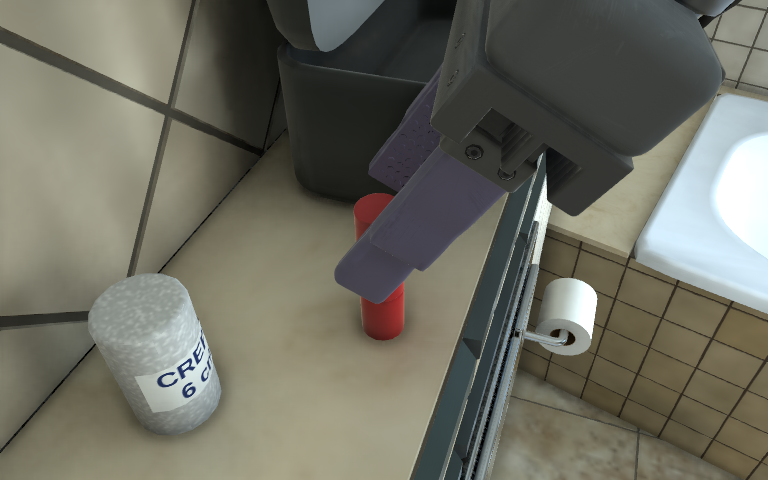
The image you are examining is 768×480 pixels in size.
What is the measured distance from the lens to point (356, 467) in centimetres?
23.6

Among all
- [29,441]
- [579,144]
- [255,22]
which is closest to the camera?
[579,144]

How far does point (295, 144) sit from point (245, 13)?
7.9 cm

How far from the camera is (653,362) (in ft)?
4.577

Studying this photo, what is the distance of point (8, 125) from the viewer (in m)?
0.216

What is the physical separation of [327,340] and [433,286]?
0.061 metres

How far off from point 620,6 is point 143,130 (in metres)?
0.227

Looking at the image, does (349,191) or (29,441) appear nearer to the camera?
(29,441)

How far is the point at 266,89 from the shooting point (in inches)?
15.02

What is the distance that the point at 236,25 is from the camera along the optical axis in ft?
1.100

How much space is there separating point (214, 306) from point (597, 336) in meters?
1.309

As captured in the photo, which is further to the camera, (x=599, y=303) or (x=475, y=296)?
(x=599, y=303)

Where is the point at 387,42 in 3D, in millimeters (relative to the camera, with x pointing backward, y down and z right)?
(-469, -153, 3)

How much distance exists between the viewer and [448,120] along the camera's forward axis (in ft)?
0.471

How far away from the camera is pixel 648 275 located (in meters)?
1.265

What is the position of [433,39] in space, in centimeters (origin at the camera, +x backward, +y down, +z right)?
(-50.5, -16.7, 4.1)

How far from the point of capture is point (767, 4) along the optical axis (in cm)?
157.1

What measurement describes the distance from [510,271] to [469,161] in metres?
0.298

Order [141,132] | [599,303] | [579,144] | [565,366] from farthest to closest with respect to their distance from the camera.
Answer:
[565,366] → [599,303] → [141,132] → [579,144]

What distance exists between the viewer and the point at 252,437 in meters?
0.247

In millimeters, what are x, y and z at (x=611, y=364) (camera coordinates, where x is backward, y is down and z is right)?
(-1477, 303, 553)

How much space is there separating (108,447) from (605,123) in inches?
8.78

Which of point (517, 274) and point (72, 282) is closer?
point (72, 282)
